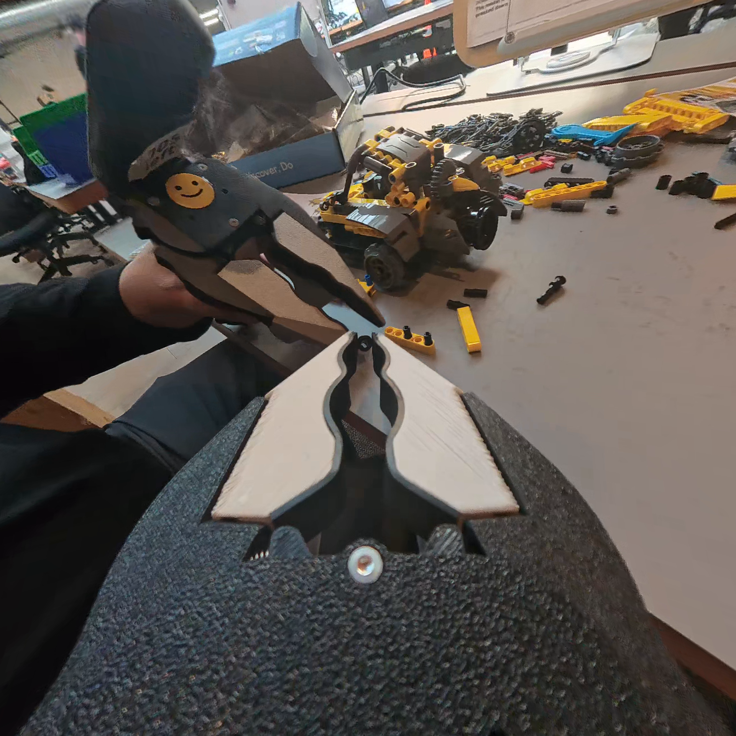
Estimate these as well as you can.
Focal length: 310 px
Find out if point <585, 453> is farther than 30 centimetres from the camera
No.

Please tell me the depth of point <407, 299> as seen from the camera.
Approx. 24.9 centimetres.

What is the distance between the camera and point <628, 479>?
Approx. 13.2 centimetres.

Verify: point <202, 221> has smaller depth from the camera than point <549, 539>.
No.

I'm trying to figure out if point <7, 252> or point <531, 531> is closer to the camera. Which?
Point <531, 531>.

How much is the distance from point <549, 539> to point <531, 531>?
Approx. 0.3 centimetres.

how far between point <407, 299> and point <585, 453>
Approx. 15.8 centimetres.

